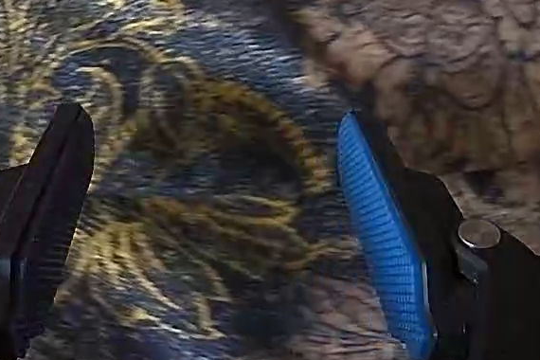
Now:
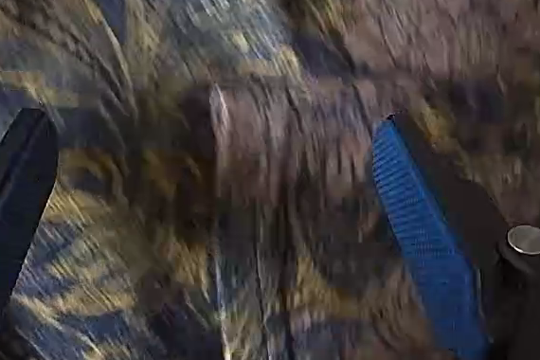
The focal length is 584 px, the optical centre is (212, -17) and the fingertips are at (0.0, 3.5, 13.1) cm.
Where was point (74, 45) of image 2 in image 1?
out of view
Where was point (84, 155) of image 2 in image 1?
out of view
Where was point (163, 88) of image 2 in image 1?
[33, 66]
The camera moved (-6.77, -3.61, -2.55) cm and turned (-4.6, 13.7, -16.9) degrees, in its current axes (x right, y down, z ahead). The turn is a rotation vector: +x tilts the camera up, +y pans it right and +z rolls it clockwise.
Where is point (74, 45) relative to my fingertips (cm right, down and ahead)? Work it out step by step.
In image 1: out of view, so can't triangulate
Depth ≈ 14.7 cm
Right of the camera = (x − centre x) × depth ÷ focal length = (74 − 212) × 14.7 ÷ 584 = -3.5 cm
Down from the camera = (y − centre y) × depth ÷ focal length = (45 − (-17)) × 14.7 ÷ 584 = 1.6 cm
From the fingertips = (right, down, depth) − fingertips = (-3.5, 1.6, 14.7) − (0.0, 3.5, 13.1) = (-3.5, -1.9, 1.6) cm
Between the fingers? no
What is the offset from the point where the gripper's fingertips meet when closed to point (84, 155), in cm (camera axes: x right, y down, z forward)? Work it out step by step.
In image 1: out of view, so can't triangulate
Depth ≈ 13.9 cm
Right of the camera ≈ -3.2 cm
Down from the camera ≈ 4.3 cm
From the fingertips = (right, down, depth) − fingertips = (-3.2, 4.3, 13.9) − (0.0, 3.5, 13.1) = (-3.2, 0.8, 0.8) cm
Between the fingers? maybe
